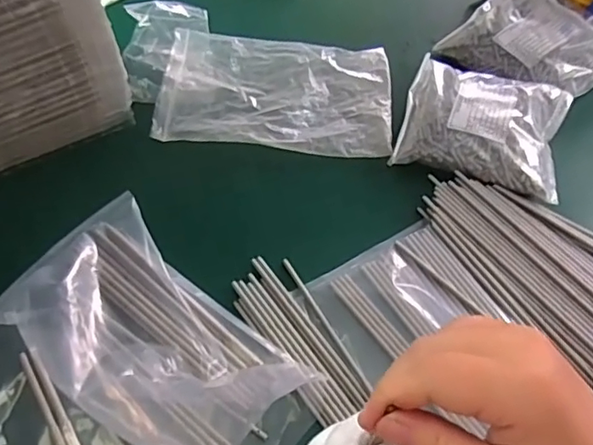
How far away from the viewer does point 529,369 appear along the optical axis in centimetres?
21.5

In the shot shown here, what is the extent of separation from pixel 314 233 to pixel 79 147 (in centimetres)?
29.8

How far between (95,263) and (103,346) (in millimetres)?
89

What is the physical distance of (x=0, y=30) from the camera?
51.1 centimetres

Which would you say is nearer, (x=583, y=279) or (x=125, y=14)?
(x=583, y=279)

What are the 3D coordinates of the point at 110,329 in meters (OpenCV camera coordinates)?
(-0.177, 0.101, 0.541)

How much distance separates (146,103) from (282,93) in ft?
0.558

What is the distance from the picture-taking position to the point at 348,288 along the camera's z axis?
592mm

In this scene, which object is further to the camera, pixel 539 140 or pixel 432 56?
pixel 432 56

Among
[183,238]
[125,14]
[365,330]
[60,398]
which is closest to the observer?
[60,398]

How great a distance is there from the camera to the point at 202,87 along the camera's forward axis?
709 mm

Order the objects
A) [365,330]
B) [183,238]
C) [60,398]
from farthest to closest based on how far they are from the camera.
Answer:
[183,238] > [365,330] > [60,398]

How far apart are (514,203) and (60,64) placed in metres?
0.509

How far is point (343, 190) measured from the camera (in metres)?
0.669

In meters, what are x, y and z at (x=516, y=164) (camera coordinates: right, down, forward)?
(0.252, -0.066, 0.650)

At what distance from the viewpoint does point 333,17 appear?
32.33 inches

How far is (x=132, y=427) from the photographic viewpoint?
0.497 metres

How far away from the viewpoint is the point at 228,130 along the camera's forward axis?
0.686m

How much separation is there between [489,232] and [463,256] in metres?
0.043

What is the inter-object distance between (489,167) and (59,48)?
18.79 inches

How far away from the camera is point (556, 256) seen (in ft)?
1.980

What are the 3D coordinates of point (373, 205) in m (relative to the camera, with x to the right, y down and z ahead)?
(0.089, -0.019, 0.660)
